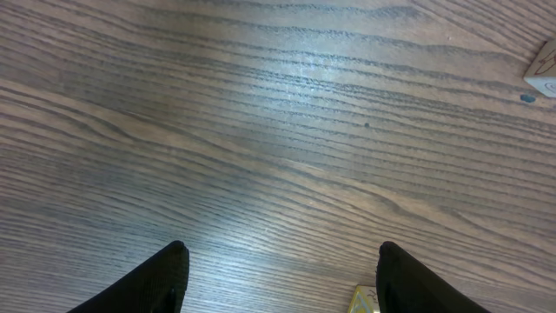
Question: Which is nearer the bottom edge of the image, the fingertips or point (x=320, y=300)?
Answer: Point (x=320, y=300).

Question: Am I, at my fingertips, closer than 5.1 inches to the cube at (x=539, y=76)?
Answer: No.

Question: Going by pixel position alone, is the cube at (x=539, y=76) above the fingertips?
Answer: Yes.

